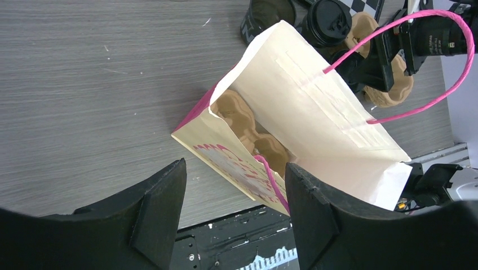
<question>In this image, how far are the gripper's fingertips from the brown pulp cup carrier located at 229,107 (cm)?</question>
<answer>It measures 25.8 cm.</answer>
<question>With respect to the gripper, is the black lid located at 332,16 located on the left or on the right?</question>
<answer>Looks like right.</answer>
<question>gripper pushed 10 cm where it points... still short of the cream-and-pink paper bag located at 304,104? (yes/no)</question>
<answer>Yes</answer>
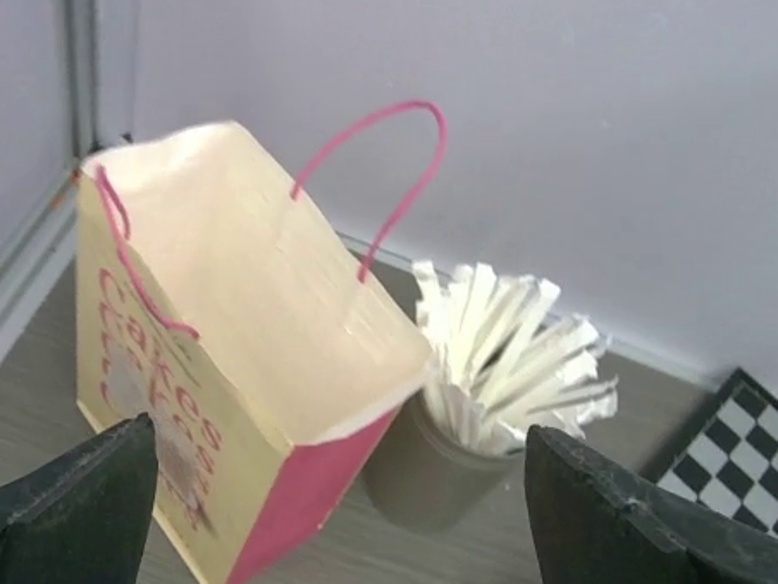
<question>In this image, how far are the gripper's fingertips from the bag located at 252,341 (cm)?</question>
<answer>It measures 42.2 cm.</answer>
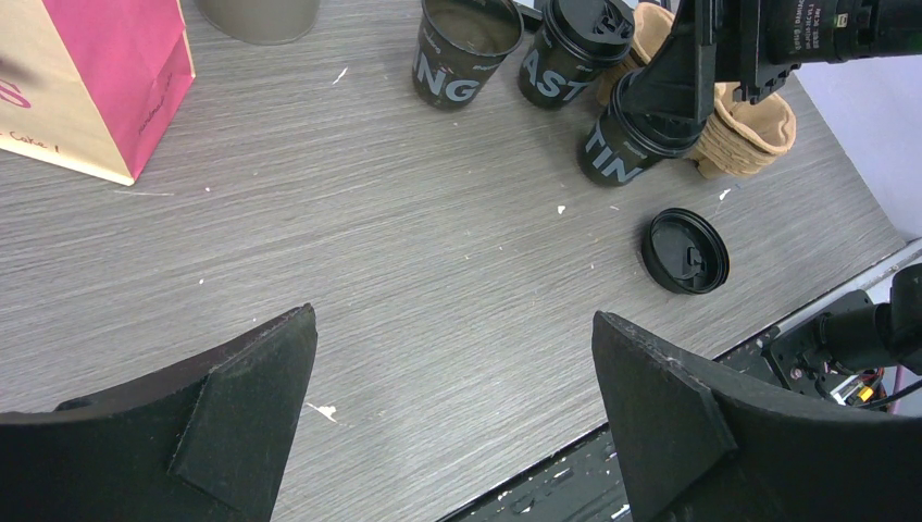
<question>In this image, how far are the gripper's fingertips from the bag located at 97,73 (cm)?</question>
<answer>It measures 25.3 cm.</answer>
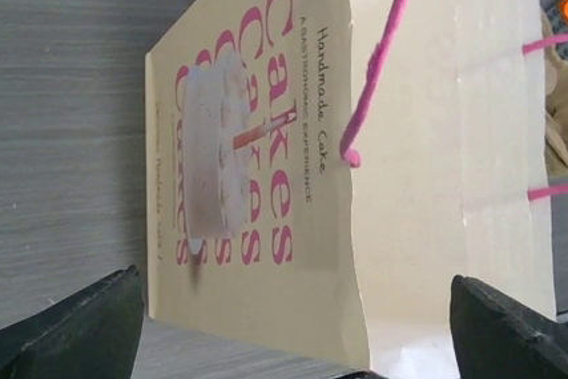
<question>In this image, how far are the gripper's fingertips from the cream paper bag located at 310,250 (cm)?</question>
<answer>It measures 8.8 cm.</answer>
